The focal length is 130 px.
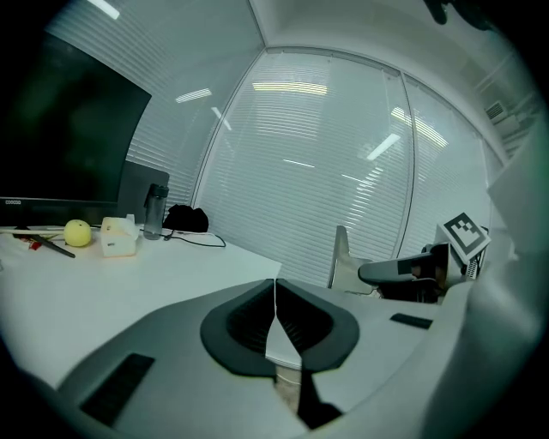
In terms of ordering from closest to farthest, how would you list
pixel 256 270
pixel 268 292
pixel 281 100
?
pixel 268 292, pixel 256 270, pixel 281 100

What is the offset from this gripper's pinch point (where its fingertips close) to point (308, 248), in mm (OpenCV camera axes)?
(160, 91, 492)

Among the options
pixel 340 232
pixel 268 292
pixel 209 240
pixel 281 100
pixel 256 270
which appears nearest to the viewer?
pixel 268 292

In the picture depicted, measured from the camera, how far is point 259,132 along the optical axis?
666 mm

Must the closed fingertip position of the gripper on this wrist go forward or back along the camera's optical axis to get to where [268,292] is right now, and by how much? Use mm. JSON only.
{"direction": "back", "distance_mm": 18}

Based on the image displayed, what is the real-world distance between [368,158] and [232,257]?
79.7cm

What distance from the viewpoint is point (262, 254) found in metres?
0.648

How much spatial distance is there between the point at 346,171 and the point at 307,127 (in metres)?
0.322

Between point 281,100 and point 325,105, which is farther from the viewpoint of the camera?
point 281,100

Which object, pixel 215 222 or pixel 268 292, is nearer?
pixel 268 292

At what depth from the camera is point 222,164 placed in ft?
2.334

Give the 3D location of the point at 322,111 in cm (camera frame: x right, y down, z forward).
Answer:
(28.3, -61.3, 58.8)

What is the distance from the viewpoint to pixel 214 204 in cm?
71.5

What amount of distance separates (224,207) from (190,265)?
1.360ft

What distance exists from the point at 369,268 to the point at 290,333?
0.451ft

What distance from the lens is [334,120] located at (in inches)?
22.70

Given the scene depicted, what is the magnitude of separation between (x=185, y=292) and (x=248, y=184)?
22.13 inches

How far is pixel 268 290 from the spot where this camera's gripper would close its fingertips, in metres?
0.021

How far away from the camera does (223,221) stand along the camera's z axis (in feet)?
2.298

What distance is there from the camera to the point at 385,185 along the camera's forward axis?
521 mm

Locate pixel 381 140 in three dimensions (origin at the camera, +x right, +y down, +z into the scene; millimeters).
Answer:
(587, -426, 520)

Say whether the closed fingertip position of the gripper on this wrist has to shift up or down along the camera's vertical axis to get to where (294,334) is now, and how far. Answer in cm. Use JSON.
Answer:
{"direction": "down", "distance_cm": 3.4}

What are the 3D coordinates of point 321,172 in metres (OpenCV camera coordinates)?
(0.234, -0.223, 0.594)

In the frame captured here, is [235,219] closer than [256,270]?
No

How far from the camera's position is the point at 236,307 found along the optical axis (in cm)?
5.9

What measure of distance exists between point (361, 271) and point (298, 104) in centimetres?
88.7

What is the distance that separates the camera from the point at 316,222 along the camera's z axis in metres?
0.597
